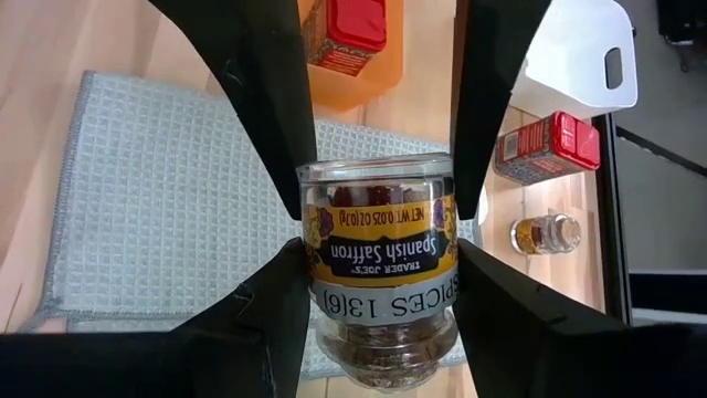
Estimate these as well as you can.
Relative to the camera, the spot at (80, 60) is deeper than the spot at (281, 182) by 6.2 inches.
Looking through the camera, the spot at (348, 103) is about 12.7 inches away.
Judging by eye, the spot at (660, 186) is 85.3 inches from the camera.
Measured in 3D, the distance from the spot at (660, 186) to the spot at (652, 147) is 9.7 inches.
From the viewpoint of this photo, the spot at (317, 282) is 3.6 inches away.
The spot at (663, 132) sits 90.9 inches from the camera.
